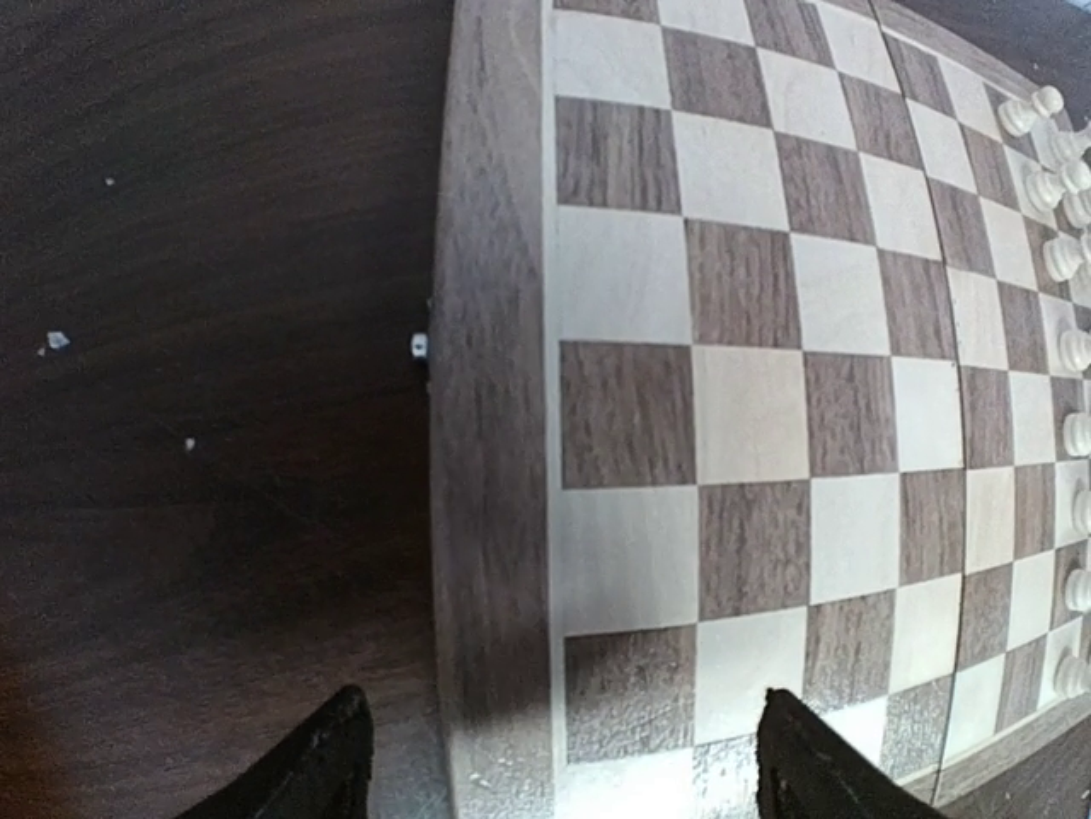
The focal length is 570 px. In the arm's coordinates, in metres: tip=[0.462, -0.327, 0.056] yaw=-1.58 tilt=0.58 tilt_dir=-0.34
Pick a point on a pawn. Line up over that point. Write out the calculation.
Pawn: at (1016, 115)
Where the gripper would land: (547, 689)
Error right in the picture ≈ 0.188 m
Error up in the picture ≈ 0.187 m
Picture right, in the arm's axes = (cos(yaw), sin(yaw)) = (cos(-1.58), sin(-1.58)) = (-0.009, -1.000)
Picture up, in the arm's axes = (-sin(yaw), cos(yaw)) = (1.000, -0.009)
Move = error right · picture right + error up · picture up = 0.188 · (-0.009, -1.000) + 0.187 · (1.000, -0.009) = (0.185, -0.190) m
Target = tip + move = (0.462, -0.327) + (0.185, -0.190) = (0.647, -0.517) m
Distance to move = √(0.185² + (-0.190)²) = 0.265 m
Lined up before moving (within 0.02 m)? 0.265 ≥ 0.02, so no
